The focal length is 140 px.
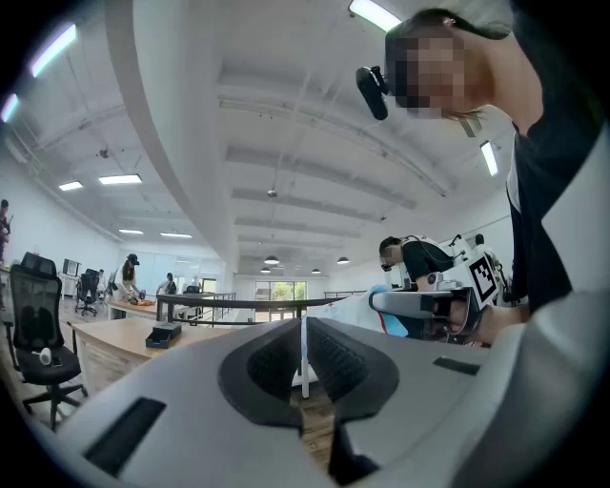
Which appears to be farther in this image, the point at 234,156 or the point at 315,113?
the point at 234,156

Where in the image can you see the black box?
(163, 334)

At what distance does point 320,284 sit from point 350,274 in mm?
1569

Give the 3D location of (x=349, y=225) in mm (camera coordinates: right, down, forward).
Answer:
(1862, -849, 5972)

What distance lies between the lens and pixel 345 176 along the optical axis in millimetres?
3276

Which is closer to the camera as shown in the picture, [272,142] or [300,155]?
[272,142]

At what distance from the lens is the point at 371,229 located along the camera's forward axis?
628.7cm

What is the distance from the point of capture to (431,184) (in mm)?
2857

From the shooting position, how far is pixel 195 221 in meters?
1.980

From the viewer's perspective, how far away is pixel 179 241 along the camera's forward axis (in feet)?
16.254

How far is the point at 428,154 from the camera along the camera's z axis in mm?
2208

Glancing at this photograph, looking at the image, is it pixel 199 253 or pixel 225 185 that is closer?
pixel 225 185

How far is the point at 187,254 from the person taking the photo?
5.001 m

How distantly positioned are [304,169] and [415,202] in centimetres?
401.6

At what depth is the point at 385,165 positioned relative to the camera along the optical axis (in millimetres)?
2812

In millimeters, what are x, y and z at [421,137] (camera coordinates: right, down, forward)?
(2162, -2009, 1869)

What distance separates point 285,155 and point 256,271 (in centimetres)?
575.4

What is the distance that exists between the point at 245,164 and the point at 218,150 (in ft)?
2.690
